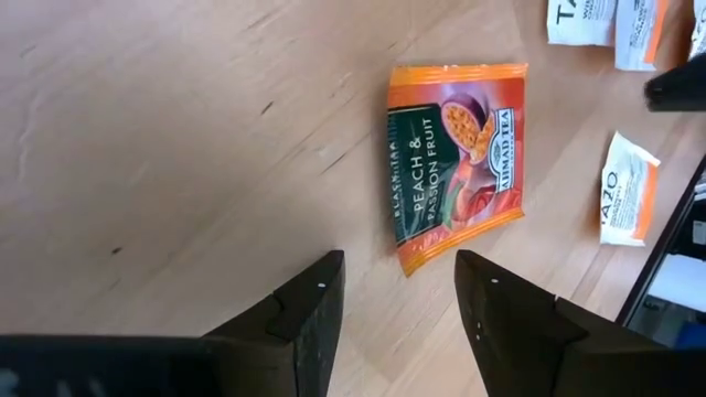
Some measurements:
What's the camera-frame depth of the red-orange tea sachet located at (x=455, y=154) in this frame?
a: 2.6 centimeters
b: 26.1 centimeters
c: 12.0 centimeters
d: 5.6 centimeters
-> c
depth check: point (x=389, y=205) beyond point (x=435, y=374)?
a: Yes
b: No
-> b
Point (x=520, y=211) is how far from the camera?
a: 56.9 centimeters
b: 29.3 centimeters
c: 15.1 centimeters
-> c
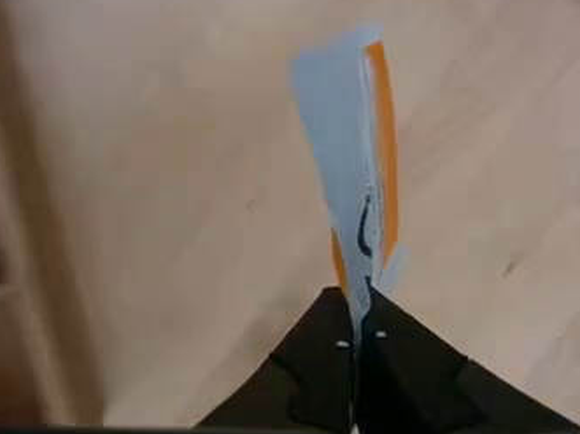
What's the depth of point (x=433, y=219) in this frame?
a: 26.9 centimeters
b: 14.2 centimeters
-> a
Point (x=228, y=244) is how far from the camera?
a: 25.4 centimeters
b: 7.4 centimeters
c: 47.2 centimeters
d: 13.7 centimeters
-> a
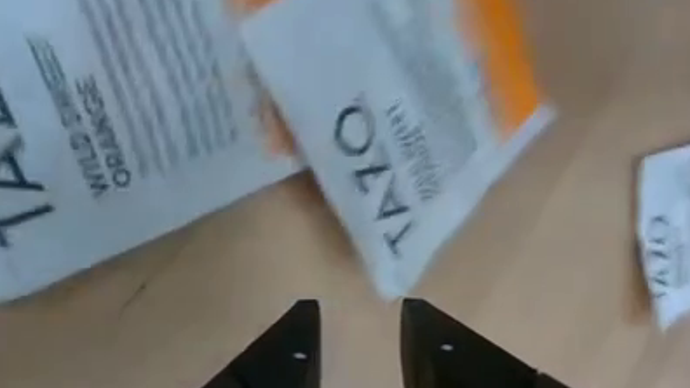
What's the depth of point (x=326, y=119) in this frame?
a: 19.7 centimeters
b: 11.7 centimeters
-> b
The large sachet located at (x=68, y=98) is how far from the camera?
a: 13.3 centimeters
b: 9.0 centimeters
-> b
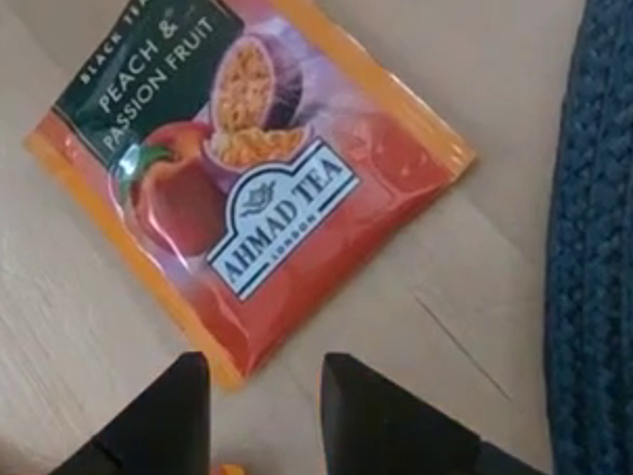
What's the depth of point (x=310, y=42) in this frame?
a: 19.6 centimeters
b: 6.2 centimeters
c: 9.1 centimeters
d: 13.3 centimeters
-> d
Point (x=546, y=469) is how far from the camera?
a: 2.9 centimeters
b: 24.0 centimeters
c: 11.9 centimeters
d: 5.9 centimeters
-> c
